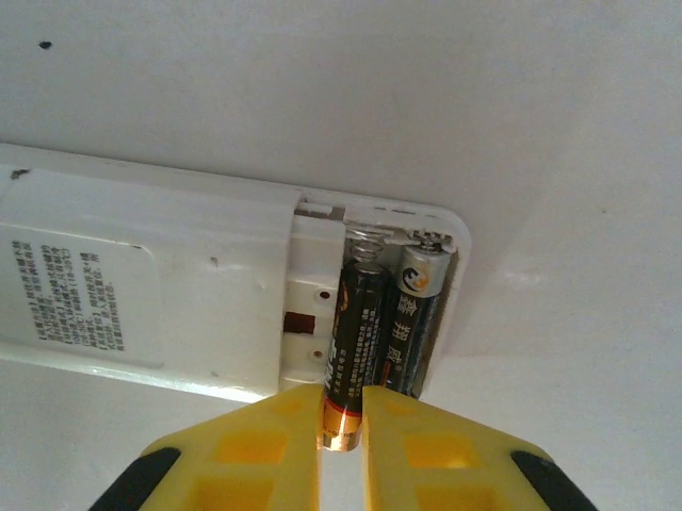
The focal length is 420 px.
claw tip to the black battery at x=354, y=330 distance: 20 mm.
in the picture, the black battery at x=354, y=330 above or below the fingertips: Above.
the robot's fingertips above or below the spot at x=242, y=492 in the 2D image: Above.
